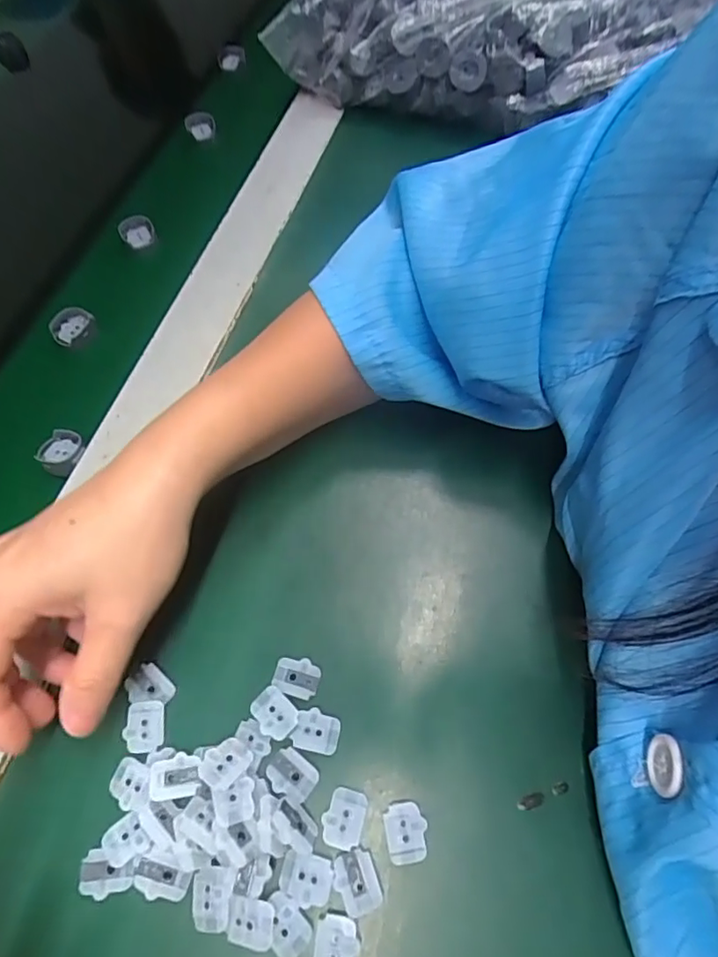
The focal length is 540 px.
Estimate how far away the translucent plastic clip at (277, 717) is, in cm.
24.6
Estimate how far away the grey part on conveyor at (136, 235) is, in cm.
41.6
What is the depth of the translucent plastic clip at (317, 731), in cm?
24.5
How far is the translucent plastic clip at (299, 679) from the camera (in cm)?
25.5
